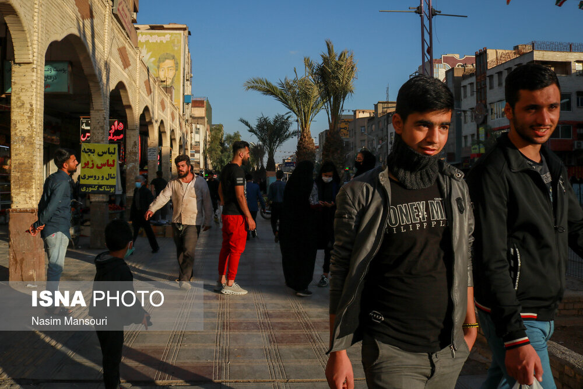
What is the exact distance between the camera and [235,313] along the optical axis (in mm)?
5793

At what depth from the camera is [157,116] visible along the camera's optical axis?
2073cm

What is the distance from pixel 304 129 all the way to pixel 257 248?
44.4 ft

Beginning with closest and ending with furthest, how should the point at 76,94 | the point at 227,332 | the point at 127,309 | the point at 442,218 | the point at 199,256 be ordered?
the point at 442,218 < the point at 127,309 < the point at 227,332 < the point at 199,256 < the point at 76,94

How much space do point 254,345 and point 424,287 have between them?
3.04m

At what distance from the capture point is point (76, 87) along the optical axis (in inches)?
596

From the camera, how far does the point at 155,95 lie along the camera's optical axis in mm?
20344

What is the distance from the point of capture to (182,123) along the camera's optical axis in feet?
109

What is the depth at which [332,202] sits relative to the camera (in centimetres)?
716

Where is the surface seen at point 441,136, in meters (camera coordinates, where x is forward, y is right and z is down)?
(1.98, 0.60, -0.23)

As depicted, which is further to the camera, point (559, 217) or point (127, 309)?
point (127, 309)

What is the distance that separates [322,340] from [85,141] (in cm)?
1427

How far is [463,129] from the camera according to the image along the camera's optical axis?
5400 centimetres

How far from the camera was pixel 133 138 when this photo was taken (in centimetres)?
1550

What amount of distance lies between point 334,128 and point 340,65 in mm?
3030

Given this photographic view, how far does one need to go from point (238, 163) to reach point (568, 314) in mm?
4528

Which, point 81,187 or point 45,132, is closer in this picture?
point 81,187

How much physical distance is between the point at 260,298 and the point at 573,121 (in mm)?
43309

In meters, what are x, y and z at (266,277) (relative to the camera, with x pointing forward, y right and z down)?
(8.12, -0.42, 1.37)

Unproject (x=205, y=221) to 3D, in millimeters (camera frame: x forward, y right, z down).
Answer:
(7219, -1253, 399)

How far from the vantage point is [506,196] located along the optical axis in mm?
2141

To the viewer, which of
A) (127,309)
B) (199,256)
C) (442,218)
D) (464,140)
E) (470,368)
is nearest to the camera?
(442,218)

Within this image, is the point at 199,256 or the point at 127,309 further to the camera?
the point at 199,256
